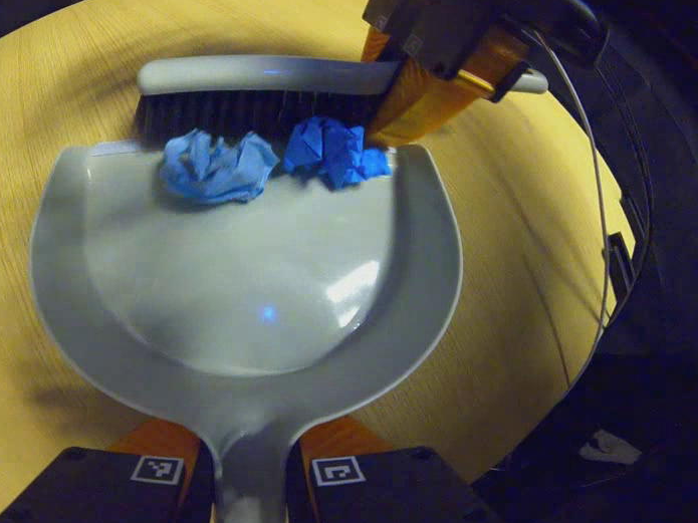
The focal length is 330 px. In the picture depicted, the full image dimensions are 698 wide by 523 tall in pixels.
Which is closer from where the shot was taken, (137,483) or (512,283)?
(137,483)

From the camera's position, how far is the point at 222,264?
0.133m

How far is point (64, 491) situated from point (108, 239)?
12.0 cm

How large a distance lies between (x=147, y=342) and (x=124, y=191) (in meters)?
0.082

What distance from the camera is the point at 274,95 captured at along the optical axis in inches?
4.88

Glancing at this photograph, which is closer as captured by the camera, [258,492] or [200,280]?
[258,492]

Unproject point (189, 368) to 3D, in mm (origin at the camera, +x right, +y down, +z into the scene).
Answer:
(-65, 52, 116)

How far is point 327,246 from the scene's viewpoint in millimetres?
151

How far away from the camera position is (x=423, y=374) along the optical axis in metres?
0.174

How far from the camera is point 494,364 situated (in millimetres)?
195

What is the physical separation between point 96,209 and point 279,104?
0.102 metres

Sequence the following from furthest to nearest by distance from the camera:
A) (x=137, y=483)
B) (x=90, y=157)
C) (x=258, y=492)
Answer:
(x=90, y=157) → (x=258, y=492) → (x=137, y=483)

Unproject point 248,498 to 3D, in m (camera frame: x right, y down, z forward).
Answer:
(-0.025, 0.089, 0.075)

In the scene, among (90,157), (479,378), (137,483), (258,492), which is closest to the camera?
(137,483)

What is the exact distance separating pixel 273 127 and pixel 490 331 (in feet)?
0.607

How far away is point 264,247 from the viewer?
140 millimetres

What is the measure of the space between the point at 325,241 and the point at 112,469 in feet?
0.436

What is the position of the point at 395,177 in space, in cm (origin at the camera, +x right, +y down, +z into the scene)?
(2.7, -5.1, 16.9)

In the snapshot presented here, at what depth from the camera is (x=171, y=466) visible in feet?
0.193

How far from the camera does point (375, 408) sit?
0.161 m

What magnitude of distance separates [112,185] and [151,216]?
28 mm

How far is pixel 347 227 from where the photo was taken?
0.156 metres
